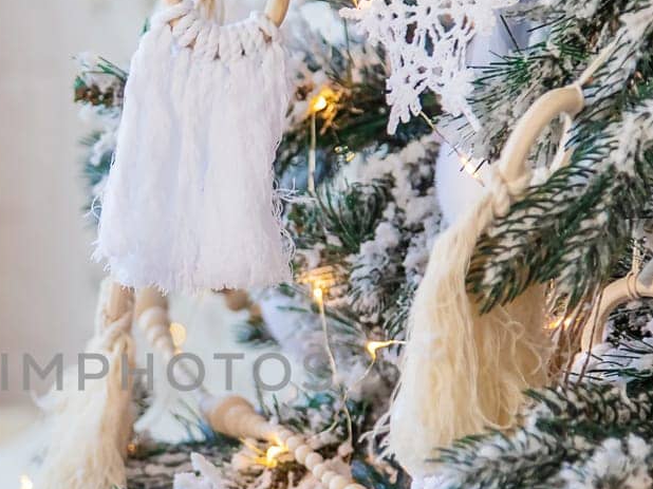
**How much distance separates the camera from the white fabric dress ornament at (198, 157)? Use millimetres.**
979 millimetres

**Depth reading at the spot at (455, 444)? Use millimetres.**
884 millimetres

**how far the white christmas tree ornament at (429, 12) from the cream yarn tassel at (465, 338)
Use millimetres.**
156 millimetres

